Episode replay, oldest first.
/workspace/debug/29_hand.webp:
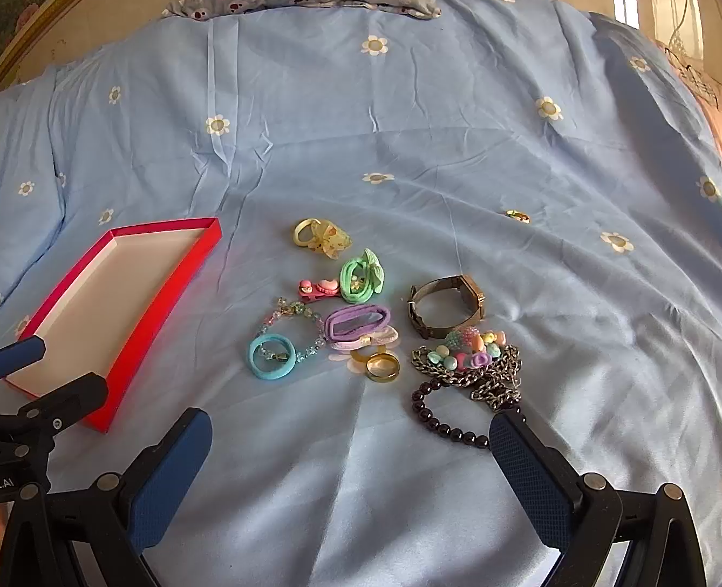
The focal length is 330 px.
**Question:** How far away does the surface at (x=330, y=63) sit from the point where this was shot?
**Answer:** 50.6 centimetres

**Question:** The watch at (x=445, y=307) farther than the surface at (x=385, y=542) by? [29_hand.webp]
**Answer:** 14.3 centimetres

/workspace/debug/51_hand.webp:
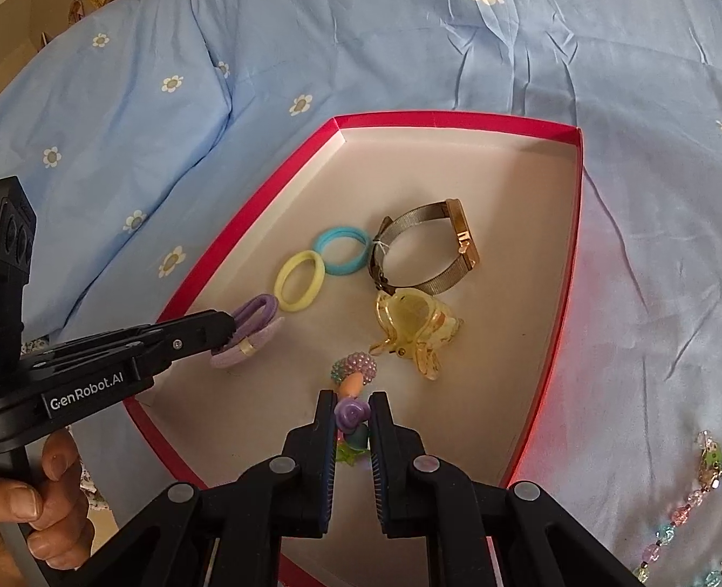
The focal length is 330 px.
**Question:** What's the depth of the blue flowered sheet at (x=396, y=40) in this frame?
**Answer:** 35.5 centimetres

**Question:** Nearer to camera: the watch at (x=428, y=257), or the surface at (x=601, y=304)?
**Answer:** the surface at (x=601, y=304)

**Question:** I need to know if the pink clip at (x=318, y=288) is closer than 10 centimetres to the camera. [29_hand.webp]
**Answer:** no

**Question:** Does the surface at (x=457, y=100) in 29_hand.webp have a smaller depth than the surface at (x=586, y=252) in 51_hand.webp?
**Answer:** no

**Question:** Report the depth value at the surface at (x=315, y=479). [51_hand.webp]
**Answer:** 7.1 centimetres

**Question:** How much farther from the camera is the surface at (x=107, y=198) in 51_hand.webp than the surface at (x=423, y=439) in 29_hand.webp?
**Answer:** 28.1 centimetres

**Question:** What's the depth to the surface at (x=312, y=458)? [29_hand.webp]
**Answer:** 16.3 centimetres

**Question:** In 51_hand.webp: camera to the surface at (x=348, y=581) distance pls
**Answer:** 9.6 centimetres

